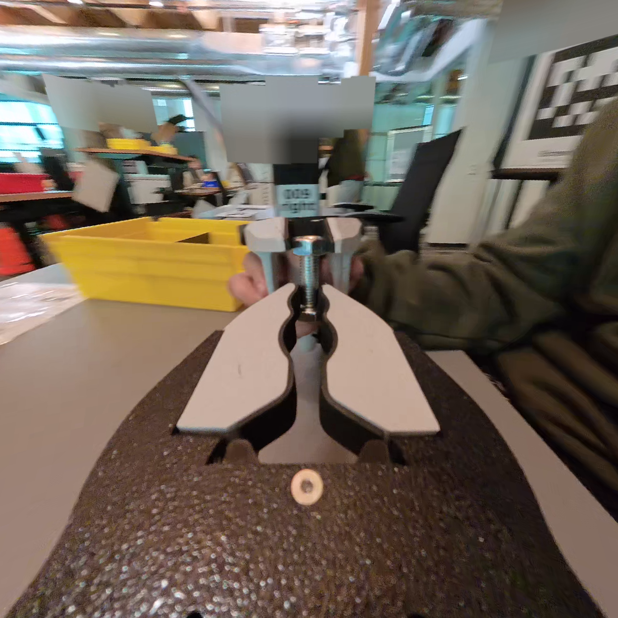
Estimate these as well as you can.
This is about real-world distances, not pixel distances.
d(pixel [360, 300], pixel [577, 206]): 0.24 meters.
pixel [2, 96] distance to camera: 4.90 meters.
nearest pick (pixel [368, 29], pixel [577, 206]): Pixel [577, 206].
